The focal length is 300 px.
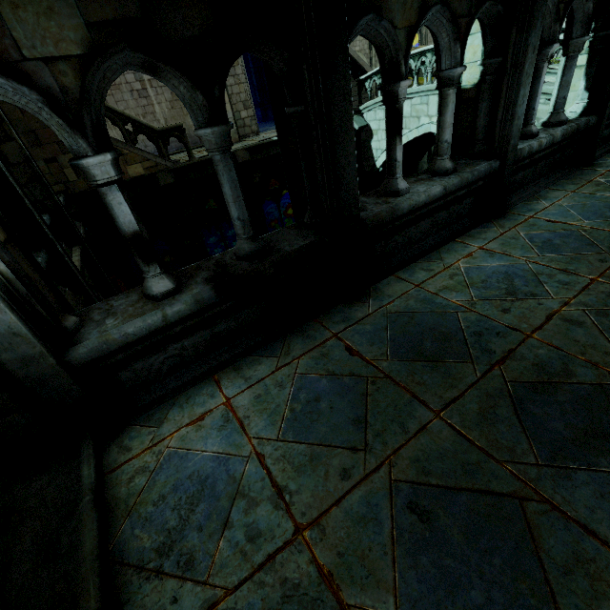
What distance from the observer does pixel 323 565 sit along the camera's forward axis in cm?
186

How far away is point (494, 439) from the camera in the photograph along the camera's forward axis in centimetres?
228

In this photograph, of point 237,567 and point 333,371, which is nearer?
point 237,567

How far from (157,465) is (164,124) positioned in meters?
17.6

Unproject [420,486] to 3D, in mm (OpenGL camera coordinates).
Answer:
(802, -1258, -2113)

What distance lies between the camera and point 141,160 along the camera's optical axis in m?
11.0

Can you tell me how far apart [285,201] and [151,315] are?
32080 millimetres

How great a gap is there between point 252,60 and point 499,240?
2283 centimetres

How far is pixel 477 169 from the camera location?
4457mm

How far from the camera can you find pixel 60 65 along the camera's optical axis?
77.5 inches

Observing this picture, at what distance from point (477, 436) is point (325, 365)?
56.4 inches

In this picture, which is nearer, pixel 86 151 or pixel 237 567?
pixel 237 567

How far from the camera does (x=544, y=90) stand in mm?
8992

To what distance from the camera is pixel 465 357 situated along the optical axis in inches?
115

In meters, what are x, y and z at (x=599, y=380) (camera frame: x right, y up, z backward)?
(2.42, -0.62, -2.51)

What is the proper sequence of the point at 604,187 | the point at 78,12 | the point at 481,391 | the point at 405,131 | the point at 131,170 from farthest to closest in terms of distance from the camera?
the point at 405,131, the point at 131,170, the point at 604,187, the point at 481,391, the point at 78,12

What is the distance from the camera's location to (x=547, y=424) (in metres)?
2.30

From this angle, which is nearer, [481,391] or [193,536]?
[193,536]

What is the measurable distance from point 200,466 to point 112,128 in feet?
57.2

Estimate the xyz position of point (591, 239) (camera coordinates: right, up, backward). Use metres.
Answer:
(3.92, 0.89, -4.18)

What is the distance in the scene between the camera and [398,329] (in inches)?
134

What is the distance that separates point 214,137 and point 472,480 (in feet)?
10.8

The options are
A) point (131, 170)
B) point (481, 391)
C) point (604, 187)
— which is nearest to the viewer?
point (481, 391)
